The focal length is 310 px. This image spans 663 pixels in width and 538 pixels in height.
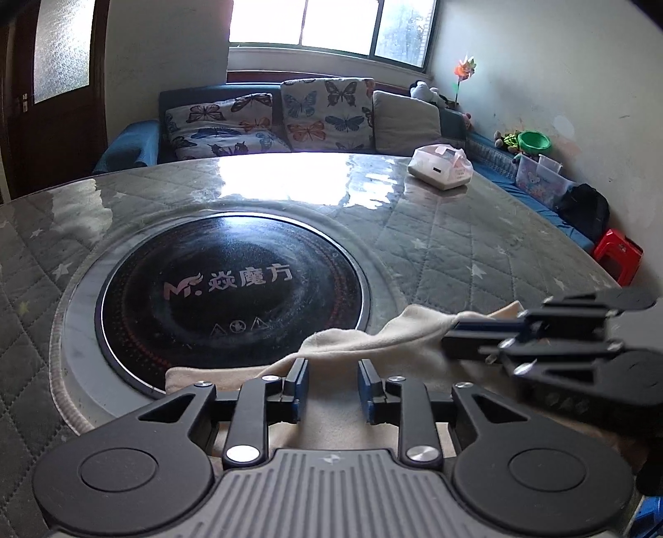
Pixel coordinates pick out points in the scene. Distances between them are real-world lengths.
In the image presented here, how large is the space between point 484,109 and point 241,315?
2.841 m

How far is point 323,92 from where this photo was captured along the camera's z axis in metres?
1.582

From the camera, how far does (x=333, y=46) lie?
7.005 feet

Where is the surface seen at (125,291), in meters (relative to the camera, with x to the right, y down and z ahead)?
(-0.179, 0.000, 0.223)

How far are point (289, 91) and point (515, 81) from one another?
1.816m

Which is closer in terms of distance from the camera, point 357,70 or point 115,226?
point 115,226

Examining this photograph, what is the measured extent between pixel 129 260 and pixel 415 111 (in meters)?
2.189

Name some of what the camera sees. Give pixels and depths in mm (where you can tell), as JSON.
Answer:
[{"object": "round black hob", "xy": [232, 290], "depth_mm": 246}, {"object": "red stool", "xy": [618, 256]}, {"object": "quilted grey table", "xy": [456, 231], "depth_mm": 382}, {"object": "cream garment", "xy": [375, 339], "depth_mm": 189}, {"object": "pink-white tissue pack", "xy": [441, 167], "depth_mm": 485}]

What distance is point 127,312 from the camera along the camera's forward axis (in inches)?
8.19

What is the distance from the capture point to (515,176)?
1844 mm

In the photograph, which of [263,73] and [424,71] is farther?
[424,71]

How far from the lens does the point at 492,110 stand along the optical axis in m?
2.034

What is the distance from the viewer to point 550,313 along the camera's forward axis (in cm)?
15.9

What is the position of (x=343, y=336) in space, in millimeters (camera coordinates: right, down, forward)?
(6, 28, 193)

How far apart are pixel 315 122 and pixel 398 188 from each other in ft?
4.773

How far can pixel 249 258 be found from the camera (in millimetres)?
281

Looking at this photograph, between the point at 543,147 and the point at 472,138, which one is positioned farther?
the point at 472,138

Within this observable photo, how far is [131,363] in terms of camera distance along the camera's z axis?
0.177 m
